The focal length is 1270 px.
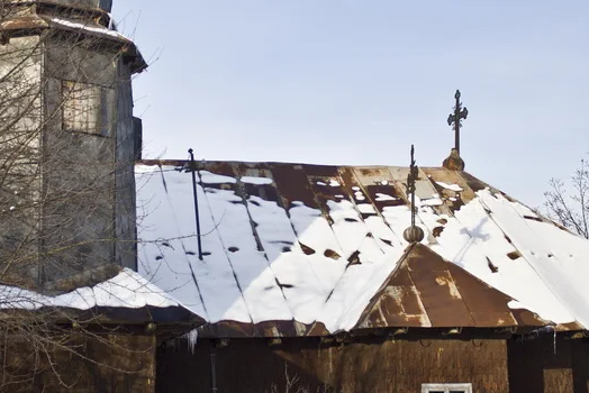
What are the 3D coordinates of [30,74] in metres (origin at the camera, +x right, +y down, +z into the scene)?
(-4.14, -1.91, 19.79)

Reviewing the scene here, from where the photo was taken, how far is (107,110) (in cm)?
2122

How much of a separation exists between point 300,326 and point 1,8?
7.93 m

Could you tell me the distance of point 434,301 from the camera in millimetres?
20932

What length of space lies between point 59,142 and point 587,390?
10.4 metres

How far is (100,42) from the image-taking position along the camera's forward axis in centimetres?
2091

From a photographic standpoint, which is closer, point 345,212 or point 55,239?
point 55,239

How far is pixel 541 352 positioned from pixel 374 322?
3271 millimetres

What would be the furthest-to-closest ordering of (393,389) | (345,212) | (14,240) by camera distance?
(345,212) → (393,389) → (14,240)

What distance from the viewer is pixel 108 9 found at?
2164 cm

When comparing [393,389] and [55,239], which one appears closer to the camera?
[55,239]

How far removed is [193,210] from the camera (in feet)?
78.8

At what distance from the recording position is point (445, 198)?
83.9ft

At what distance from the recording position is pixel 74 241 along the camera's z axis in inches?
654

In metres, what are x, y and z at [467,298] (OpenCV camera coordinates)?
(2.83, 1.67, 21.01)

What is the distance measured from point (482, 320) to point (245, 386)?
13.5 ft

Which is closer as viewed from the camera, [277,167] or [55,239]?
[55,239]

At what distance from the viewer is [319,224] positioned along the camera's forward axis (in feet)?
79.7

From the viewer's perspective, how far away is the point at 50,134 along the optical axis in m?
18.0

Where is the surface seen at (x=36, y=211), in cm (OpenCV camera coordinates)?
(-329, 19, 1607)

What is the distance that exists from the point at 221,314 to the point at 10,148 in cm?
680

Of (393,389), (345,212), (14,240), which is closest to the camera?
(14,240)

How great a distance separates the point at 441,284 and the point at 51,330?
6.73 meters
